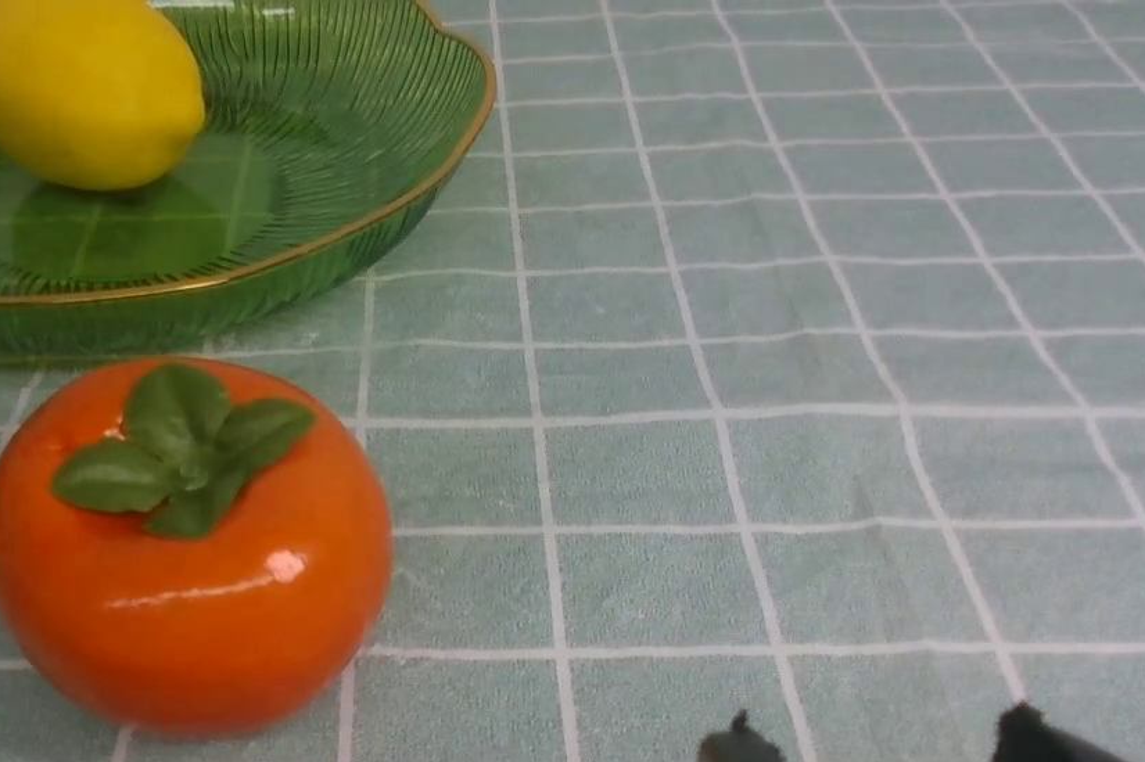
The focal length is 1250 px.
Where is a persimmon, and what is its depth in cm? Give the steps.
Position in the image: (187, 524)
Edges: (185, 359), (185, 736)
Size in pixels = 736 - 359 = 377 px
Actual size ≈ 8.0 cm
Distance from the camera = focal length × actual size / size in pixels = 1250 × 8.0 / 377 = 26.5 cm
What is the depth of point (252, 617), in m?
0.24
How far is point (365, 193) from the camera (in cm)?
43.5
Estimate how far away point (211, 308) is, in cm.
35.7
